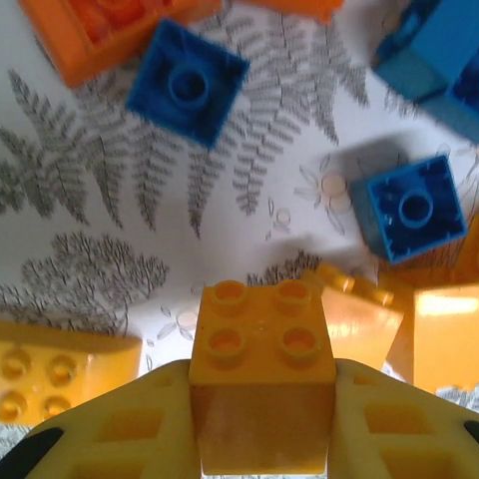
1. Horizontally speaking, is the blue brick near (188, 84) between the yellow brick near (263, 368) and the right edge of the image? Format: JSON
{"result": "no"}
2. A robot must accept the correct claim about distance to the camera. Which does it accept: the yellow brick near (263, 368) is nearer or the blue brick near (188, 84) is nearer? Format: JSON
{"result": "the yellow brick is nearer"}
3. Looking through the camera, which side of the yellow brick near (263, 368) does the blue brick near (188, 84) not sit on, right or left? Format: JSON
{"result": "right"}
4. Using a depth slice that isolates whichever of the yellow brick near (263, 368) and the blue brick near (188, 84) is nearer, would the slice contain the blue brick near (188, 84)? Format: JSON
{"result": "no"}
